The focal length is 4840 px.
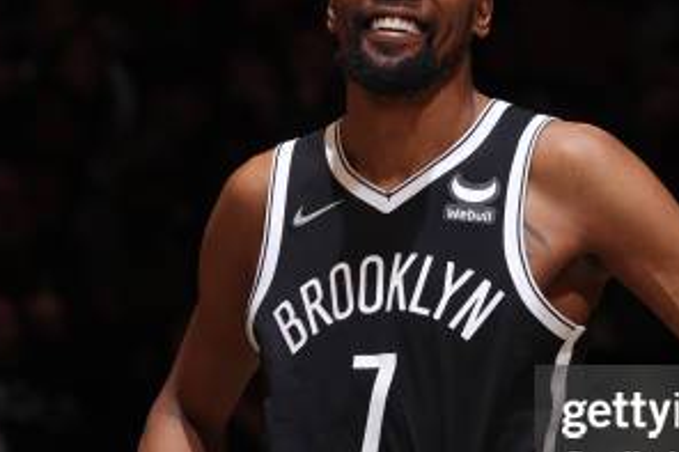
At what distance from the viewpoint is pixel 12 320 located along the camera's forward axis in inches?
657

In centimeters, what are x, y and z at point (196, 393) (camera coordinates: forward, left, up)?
(893, 26, -31)

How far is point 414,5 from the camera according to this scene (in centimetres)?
831

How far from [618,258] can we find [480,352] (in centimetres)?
30

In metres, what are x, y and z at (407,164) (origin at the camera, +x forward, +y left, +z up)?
(8.48, -0.12, 0.11)

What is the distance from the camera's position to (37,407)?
54.9 ft

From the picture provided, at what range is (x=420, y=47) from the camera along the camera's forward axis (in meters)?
8.33

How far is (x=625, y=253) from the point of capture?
26.9 feet

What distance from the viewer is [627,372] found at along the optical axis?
965 centimetres

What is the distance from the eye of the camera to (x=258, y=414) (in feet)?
51.3

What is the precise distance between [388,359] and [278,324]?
0.28 meters

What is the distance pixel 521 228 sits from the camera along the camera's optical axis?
27.0 feet

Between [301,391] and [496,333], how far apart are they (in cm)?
36

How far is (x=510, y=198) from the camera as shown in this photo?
8281 mm

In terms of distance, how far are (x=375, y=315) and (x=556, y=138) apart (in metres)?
0.44

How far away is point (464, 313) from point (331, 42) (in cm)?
1172

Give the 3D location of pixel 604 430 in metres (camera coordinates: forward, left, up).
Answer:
(8.84, -0.48, -0.37)

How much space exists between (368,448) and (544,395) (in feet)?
1.10
